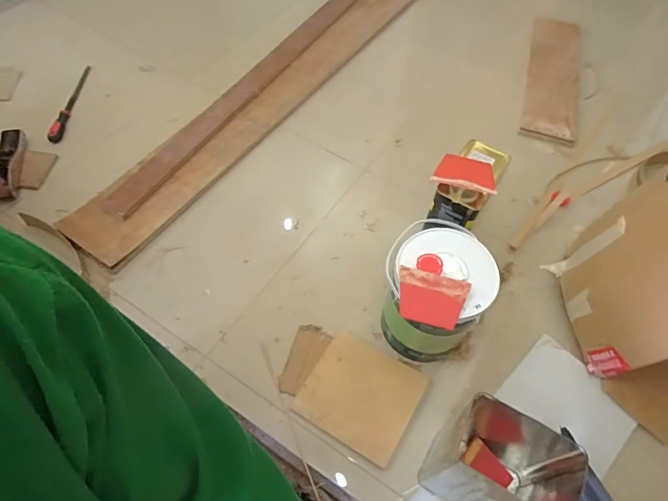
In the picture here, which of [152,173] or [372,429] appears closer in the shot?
[372,429]

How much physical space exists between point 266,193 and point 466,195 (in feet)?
1.667

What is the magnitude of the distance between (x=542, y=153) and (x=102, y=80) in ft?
4.032

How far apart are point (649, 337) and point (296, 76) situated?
42.90 inches

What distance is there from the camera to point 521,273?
1048 millimetres

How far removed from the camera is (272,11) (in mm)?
1683

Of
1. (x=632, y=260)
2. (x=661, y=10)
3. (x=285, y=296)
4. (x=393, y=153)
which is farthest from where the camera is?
(x=661, y=10)

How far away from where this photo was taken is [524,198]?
1.182m

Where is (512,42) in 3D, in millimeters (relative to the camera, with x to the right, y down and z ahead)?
(615, -717, 1600)

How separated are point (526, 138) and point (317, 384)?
894 millimetres

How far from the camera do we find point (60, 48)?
53.33 inches

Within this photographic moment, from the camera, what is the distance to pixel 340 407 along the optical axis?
850mm

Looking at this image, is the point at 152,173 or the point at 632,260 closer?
the point at 632,260

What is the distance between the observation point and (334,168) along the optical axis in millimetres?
1198

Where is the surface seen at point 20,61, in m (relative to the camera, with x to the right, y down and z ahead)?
(-0.894, -0.539, 1.320)

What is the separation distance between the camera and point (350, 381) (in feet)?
2.878

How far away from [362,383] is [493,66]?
43.30 inches

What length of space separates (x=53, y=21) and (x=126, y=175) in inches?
29.39

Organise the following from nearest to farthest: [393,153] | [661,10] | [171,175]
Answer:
[171,175] → [393,153] → [661,10]

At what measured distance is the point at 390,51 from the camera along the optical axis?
57.75 inches

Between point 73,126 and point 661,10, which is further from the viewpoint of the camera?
point 661,10

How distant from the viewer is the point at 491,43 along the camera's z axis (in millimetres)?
1548

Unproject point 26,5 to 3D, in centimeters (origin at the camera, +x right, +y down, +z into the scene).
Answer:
(-96.5, -77.0, 145.6)
